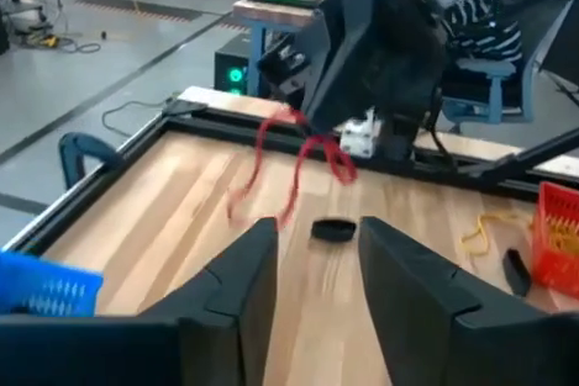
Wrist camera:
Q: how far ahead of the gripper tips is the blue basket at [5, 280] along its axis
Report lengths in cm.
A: 19.3 centimeters.
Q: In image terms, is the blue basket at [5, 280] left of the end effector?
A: Yep.
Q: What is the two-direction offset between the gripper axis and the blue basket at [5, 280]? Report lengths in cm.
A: Left: 25.5 centimeters; down: 15.5 centimeters.
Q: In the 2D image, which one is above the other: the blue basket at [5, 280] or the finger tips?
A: The finger tips.
